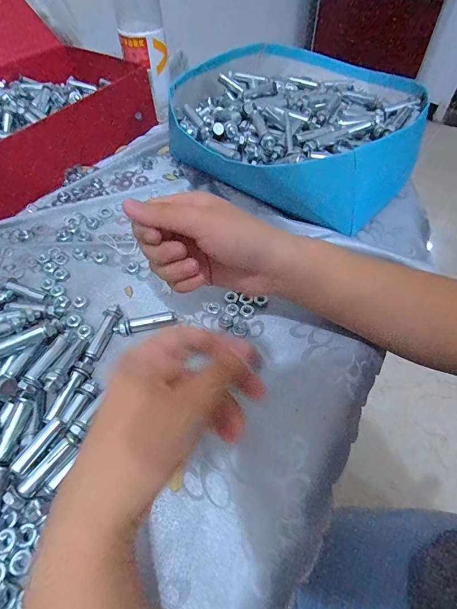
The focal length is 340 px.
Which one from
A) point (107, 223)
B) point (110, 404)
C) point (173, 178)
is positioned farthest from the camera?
point (173, 178)

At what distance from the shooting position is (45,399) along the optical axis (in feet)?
0.84

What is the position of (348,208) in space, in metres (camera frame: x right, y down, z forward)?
(0.130, -0.103, 0.363)

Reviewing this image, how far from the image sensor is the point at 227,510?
22.1 centimetres

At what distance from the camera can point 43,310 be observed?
30.7 cm

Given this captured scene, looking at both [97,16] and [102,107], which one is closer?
[102,107]

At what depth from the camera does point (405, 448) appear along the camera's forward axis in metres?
0.94

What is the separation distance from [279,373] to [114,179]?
0.33 meters

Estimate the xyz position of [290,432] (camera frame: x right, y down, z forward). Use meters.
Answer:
(0.046, 0.095, 0.249)

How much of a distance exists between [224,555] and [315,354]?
0.16 metres

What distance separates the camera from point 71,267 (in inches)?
13.80

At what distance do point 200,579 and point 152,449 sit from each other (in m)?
0.11

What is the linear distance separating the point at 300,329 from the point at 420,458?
87.4cm

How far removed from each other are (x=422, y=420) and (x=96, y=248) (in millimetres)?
1018

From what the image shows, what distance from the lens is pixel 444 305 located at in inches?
11.32

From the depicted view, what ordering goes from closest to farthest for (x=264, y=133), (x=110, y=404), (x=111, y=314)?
(x=110, y=404) < (x=111, y=314) < (x=264, y=133)

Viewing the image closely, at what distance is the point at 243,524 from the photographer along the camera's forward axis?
21.7cm

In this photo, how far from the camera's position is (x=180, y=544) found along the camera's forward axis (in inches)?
8.35

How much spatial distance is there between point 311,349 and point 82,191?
33.6 centimetres

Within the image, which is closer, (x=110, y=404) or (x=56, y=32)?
(x=110, y=404)

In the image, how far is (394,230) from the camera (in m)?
0.38

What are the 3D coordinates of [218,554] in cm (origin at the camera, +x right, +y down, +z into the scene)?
(-0.6, 15.5, 20.9)

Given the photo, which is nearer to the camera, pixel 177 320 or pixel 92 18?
pixel 177 320
